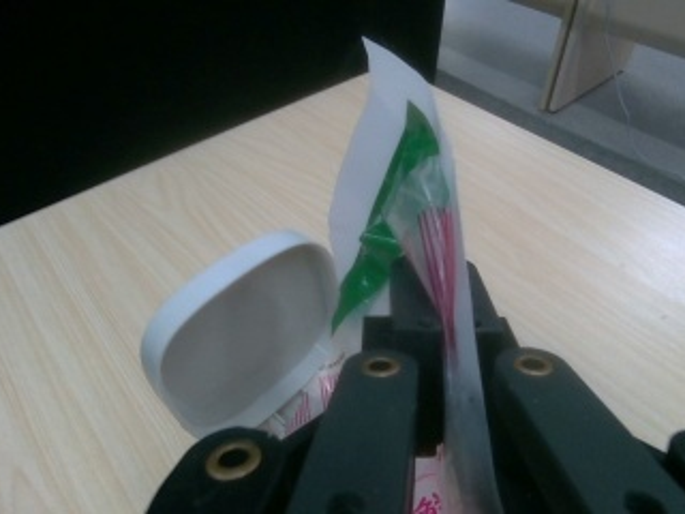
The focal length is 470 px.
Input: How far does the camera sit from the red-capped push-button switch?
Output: Not visible.
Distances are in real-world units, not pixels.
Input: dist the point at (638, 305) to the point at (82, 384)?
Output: Around 40.4 centimeters.
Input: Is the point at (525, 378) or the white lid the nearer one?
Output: The point at (525, 378).
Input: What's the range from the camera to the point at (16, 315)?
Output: Around 36.9 centimeters.
